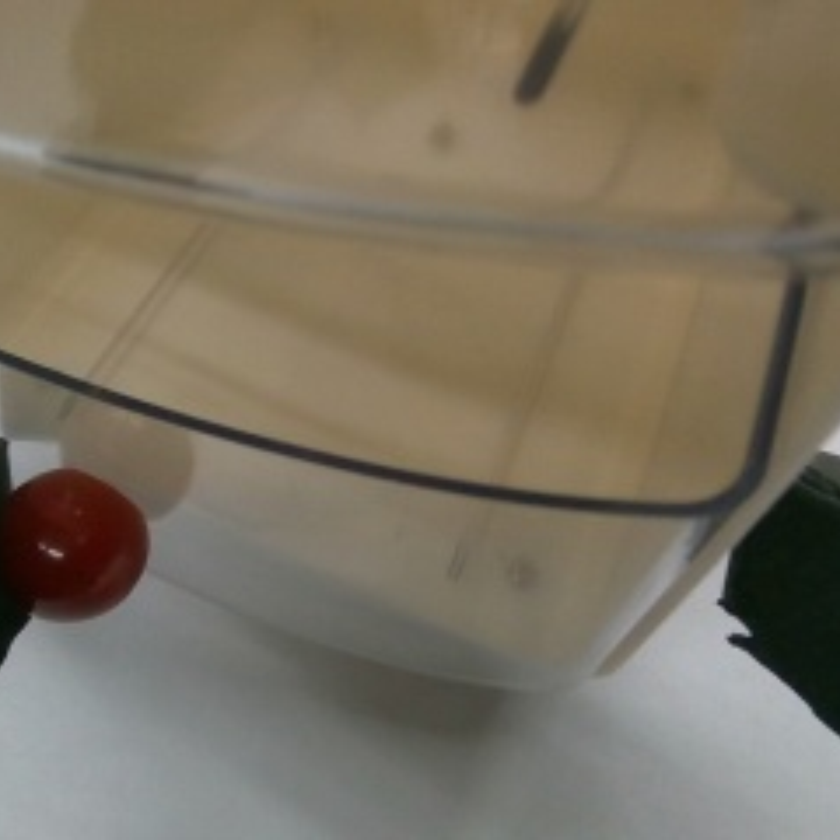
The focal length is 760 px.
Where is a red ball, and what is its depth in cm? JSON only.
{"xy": [71, 533], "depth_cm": 8.6}
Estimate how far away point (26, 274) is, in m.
0.182
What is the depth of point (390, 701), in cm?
12.8
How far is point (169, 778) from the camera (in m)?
0.126
